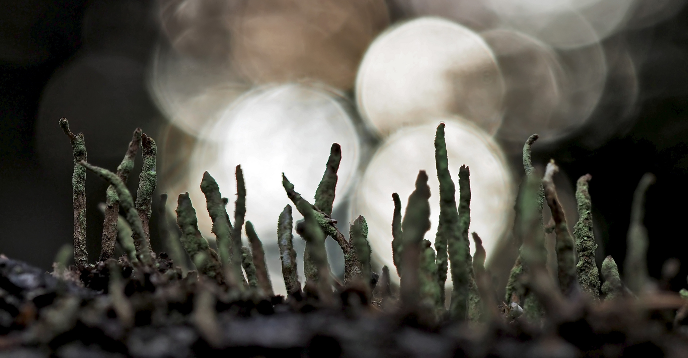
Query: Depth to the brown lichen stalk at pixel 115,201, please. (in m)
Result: I'd say 0.126 m.
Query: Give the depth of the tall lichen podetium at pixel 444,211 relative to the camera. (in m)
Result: Estimated at 0.102 m.
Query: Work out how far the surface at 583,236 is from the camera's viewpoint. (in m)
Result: Looks like 0.119 m.
